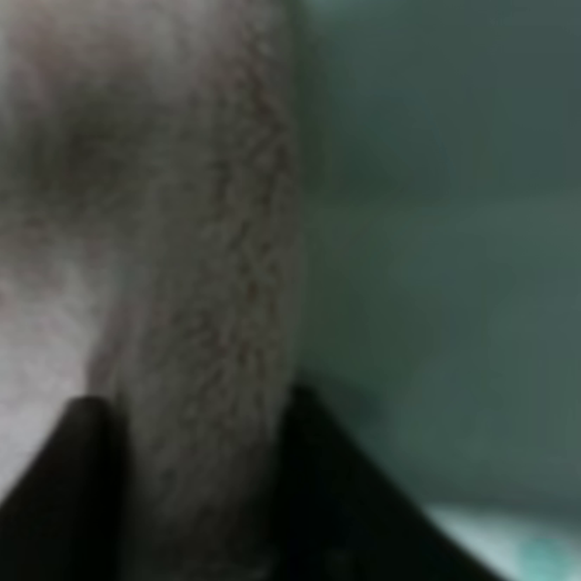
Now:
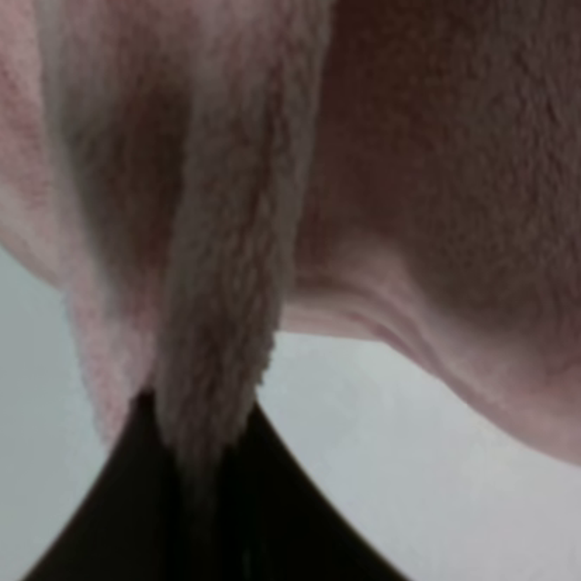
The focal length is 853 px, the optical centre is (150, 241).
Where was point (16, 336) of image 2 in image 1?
out of view
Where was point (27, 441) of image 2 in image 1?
out of view
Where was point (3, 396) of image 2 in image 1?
out of view
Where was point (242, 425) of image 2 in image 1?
on the gripper
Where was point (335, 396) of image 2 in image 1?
out of view
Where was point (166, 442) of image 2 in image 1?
on the gripper
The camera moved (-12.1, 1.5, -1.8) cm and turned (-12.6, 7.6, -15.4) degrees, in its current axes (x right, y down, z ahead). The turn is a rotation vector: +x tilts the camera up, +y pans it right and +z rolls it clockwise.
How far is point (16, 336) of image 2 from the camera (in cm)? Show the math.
Same point in image 1: out of view, so can't triangulate
Depth by eye ≈ 23.2 cm
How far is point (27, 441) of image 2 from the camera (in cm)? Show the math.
Same point in image 1: out of view, so can't triangulate
Depth by eye ≈ 24.7 cm
